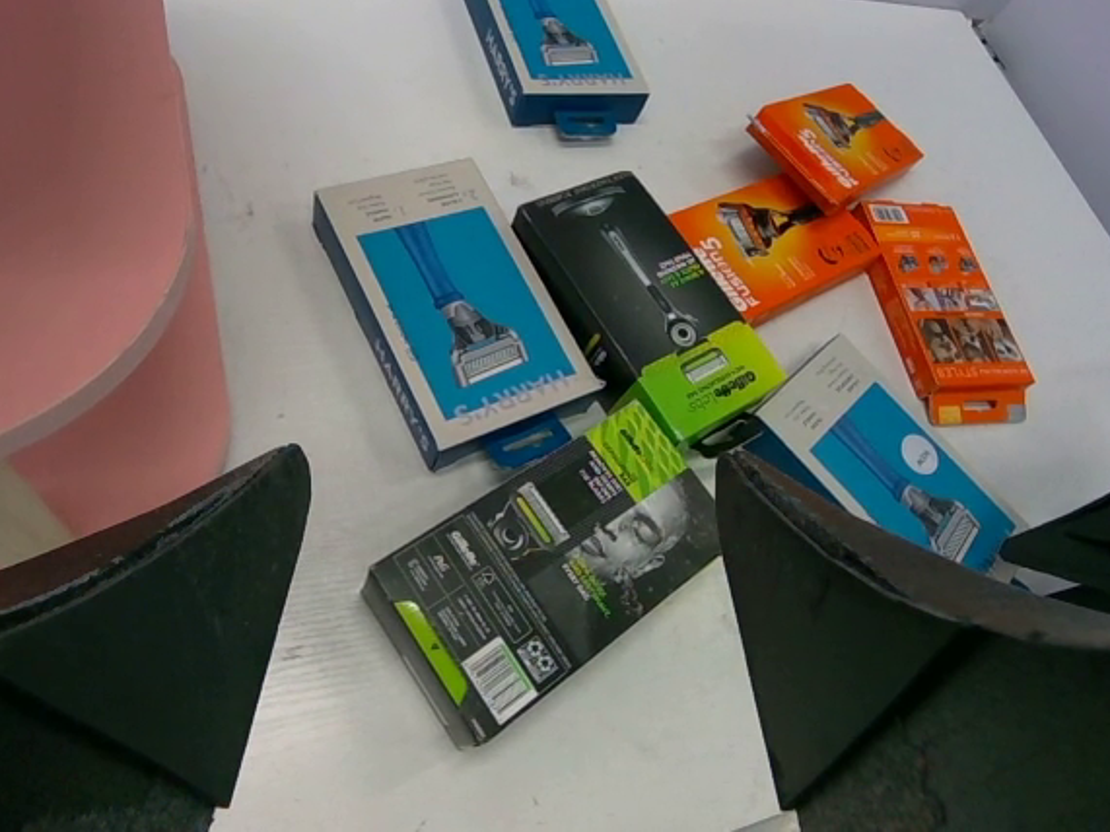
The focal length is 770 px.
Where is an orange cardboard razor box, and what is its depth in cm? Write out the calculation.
Position in the image: (957, 345)
Opposite edges: (894, 203), (991, 422)
Size in pixels = √((991 − 894)² + (422 − 203)²) = 240 px
True size ≈ 19.7 cm
Depth = focal length × true size / size in pixels = 770 × 19.7 / 240 = 63.2 cm
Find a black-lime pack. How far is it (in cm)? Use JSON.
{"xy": [516, 589], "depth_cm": 37.5}
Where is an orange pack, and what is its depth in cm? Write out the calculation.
Position in the image: (831, 140)
Opposite edges: (795, 99), (876, 185)
Size in pixels = √((876 − 795)² + (185 − 99)²) = 118 px
True size ≈ 9.9 cm
Depth = focal length × true size / size in pixels = 770 × 9.9 / 118 = 64.6 cm
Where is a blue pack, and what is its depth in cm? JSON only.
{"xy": [564, 65], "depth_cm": 59.9}
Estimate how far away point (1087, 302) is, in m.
0.711
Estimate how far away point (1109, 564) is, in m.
0.409
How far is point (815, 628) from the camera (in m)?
0.097
